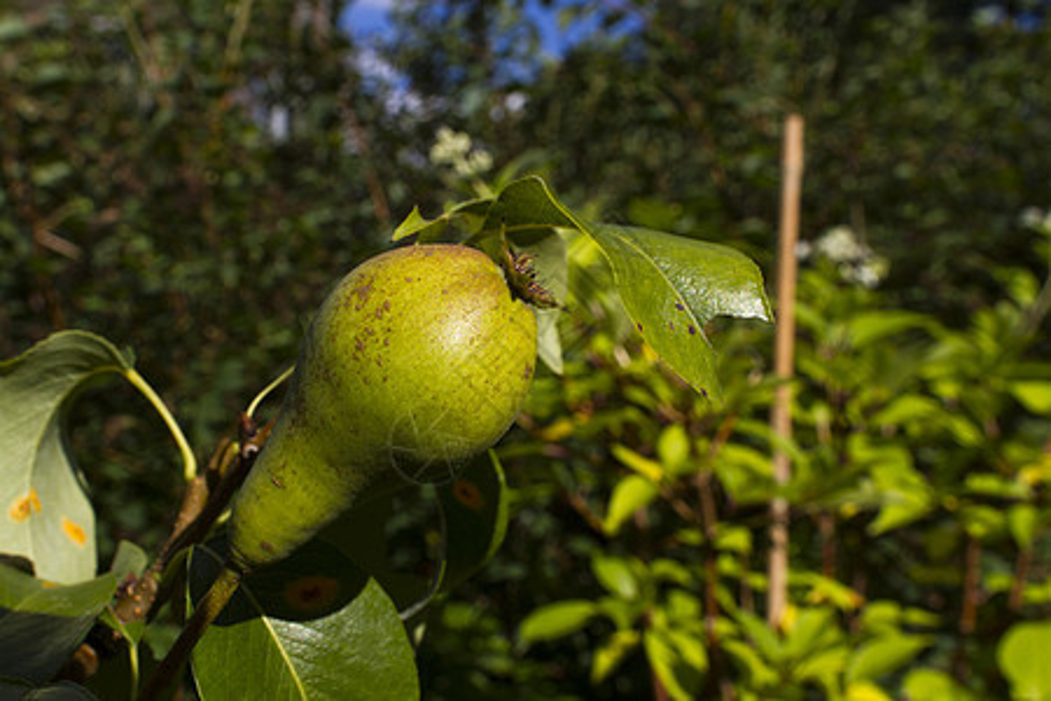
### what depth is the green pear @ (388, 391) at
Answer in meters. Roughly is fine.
About 0.23 m

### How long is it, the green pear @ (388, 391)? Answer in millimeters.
About 85 mm

